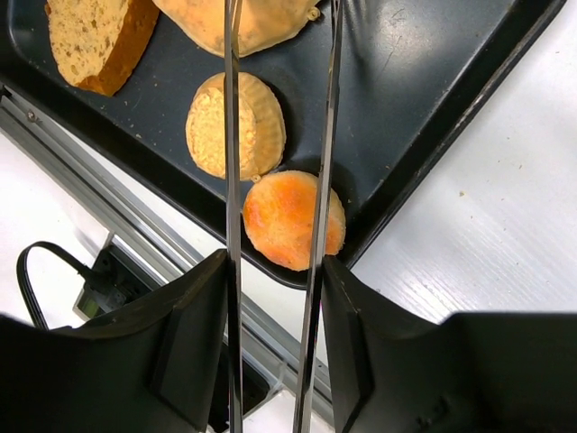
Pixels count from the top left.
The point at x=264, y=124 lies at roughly twenty centimetres from the camera.
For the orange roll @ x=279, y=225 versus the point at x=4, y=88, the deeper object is the point at x=4, y=88.
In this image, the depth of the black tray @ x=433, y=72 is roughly nineteen centimetres.
